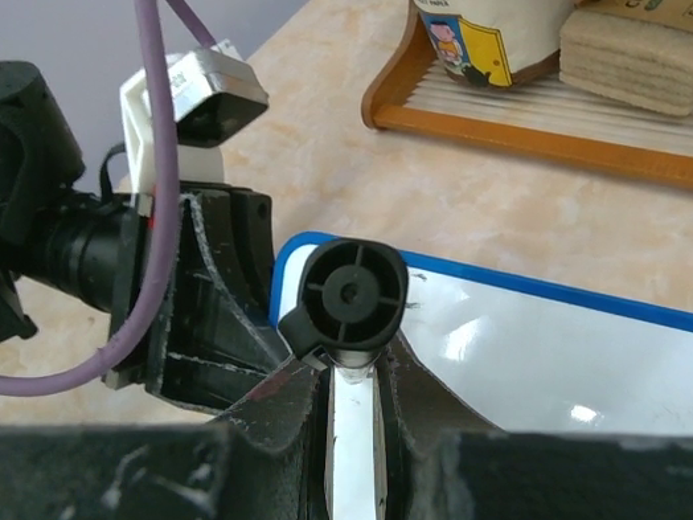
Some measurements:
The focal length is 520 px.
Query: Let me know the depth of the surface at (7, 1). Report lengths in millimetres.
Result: 511
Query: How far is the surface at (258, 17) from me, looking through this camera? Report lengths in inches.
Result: 26.9
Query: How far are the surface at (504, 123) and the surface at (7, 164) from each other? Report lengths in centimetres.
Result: 33.5
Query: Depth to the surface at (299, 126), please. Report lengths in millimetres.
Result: 531
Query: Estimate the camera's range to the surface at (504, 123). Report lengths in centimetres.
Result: 41.0
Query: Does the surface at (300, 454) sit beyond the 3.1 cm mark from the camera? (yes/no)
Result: yes
